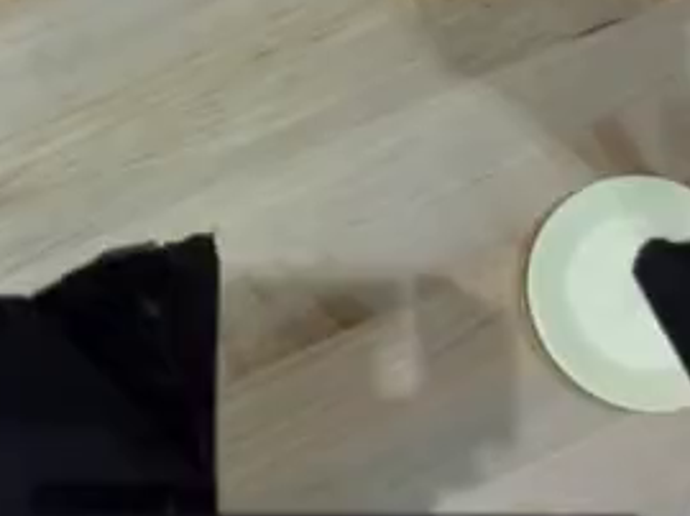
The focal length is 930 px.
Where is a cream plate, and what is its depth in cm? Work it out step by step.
Location: (596, 325)
Opposite edges: (593, 395), (659, 180)
Size in the image = √((659 - 593)² + (395 - 180)²) = 225 px
Real size ≈ 11.2 cm
Depth = focal length · real size / size in the image = 930 · 11.2 / 225 = 46.3 cm
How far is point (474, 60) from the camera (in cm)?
48.6
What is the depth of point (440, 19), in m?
0.490
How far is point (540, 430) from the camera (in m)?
0.449
